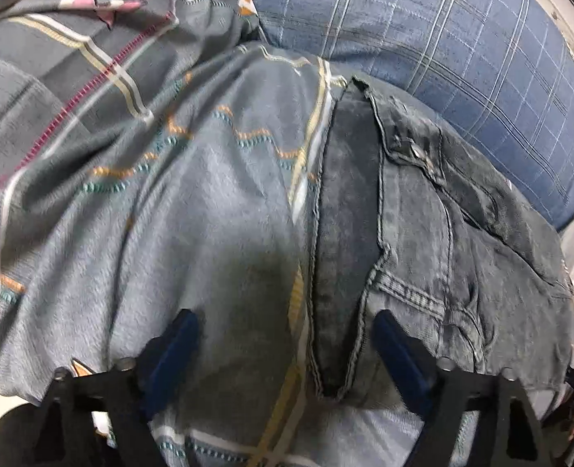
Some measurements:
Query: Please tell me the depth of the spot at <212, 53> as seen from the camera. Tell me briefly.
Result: Along the camera's viewing axis, the spot at <212, 53> is 18.9 cm out.
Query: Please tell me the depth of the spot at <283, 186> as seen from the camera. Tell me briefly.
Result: Along the camera's viewing axis, the spot at <283, 186> is 15.2 cm out.
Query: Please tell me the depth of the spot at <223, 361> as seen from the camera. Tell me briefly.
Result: Along the camera's viewing axis, the spot at <223, 361> is 10.8 cm out.
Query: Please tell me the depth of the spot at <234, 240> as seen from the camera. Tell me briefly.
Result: Along the camera's viewing axis, the spot at <234, 240> is 13.0 cm out.
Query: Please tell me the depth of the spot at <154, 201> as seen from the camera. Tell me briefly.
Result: Along the camera's viewing axis, the spot at <154, 201> is 11.6 cm out.
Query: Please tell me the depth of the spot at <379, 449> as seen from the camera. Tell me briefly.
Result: Along the camera's viewing axis, the spot at <379, 449> is 11.2 cm out.
